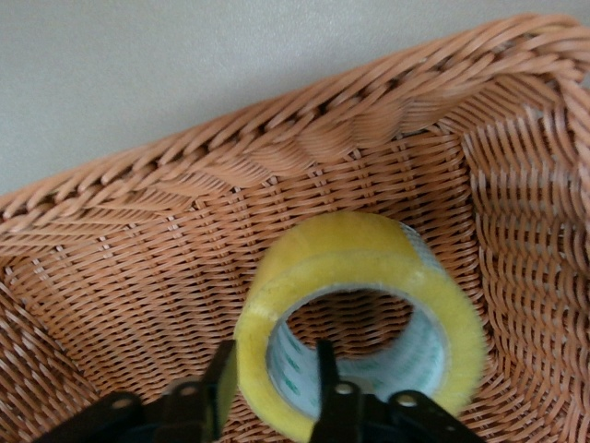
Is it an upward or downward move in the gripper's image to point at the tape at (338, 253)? Up
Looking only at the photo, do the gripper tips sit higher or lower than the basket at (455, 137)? Lower
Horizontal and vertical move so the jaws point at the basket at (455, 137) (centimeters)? Right 8.6 cm, then up 10.3 cm
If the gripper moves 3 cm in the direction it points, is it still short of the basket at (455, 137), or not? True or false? False
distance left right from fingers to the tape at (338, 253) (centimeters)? Right 2.7 cm
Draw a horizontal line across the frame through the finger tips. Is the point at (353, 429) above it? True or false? False
